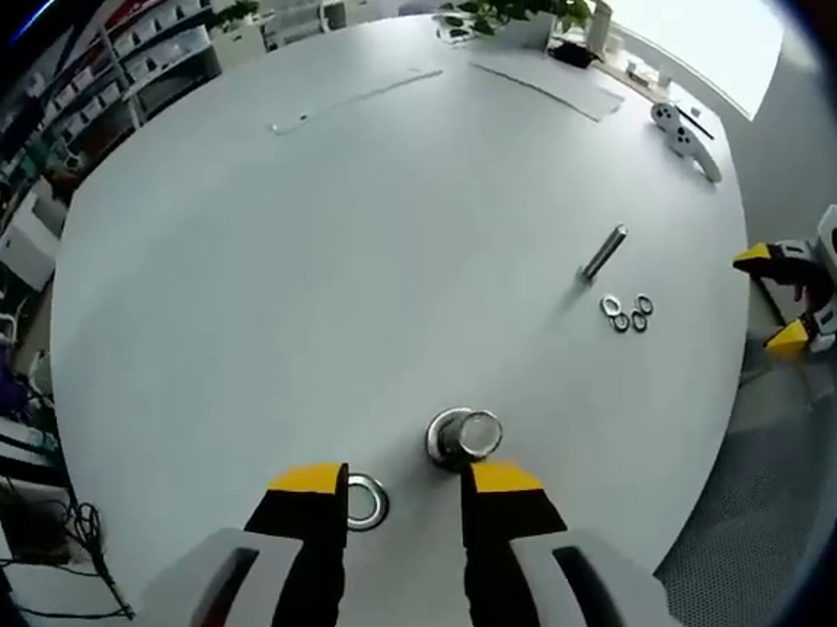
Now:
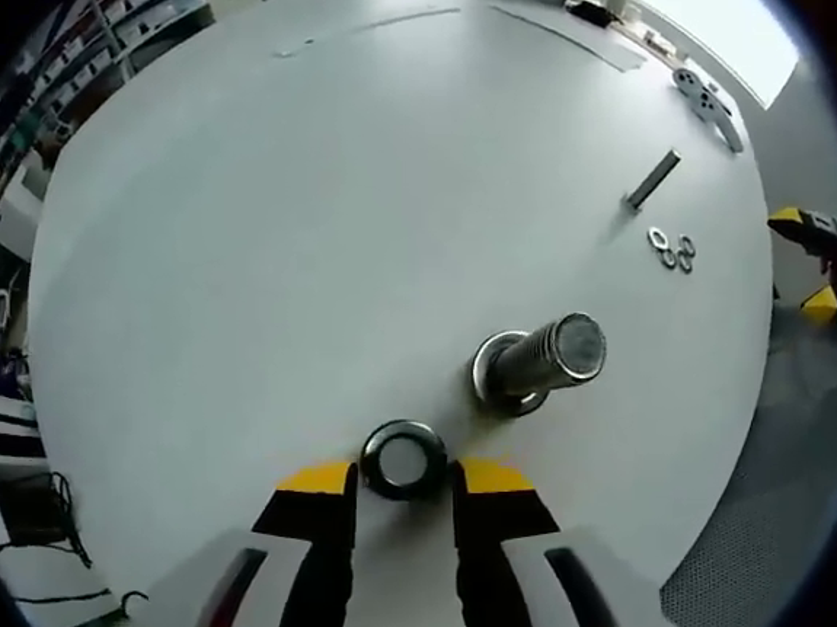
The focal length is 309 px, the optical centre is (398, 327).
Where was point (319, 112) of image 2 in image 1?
[309, 203]
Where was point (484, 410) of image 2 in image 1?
[431, 469]
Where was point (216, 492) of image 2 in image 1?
[233, 524]
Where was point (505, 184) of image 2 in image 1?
[466, 273]
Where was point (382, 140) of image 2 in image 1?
[362, 235]
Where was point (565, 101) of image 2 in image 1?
[533, 170]
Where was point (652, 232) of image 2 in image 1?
[606, 299]
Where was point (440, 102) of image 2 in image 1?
[414, 190]
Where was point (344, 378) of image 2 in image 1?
[331, 442]
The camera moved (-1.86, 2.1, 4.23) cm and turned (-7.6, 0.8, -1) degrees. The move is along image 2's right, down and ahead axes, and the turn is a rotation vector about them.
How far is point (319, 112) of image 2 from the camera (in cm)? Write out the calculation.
Match in image 1: (309, 203)
Lens distortion: too large to triangulate
Depth ≈ 18.7 cm
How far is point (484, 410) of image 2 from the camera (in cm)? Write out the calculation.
Match in image 1: (431, 469)
Lens distortion: too large to triangulate
Depth ≈ 13.0 cm
